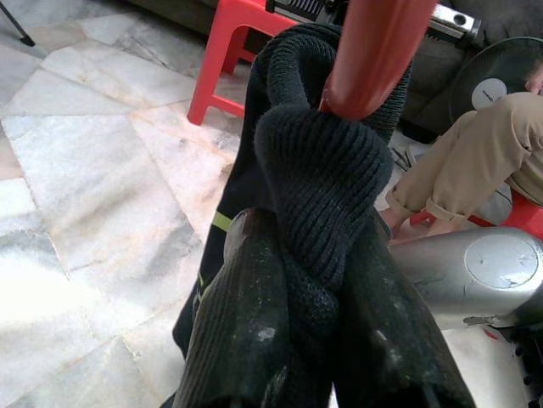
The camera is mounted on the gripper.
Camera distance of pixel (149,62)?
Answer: 1226 mm
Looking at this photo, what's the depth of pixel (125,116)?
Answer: 1051 mm
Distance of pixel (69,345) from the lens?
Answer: 682 mm
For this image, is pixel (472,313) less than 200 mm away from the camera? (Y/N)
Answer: N
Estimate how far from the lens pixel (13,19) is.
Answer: 1004 mm
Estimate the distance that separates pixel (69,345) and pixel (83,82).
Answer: 798 mm
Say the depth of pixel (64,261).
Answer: 766 mm
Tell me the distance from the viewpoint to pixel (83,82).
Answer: 1065 mm
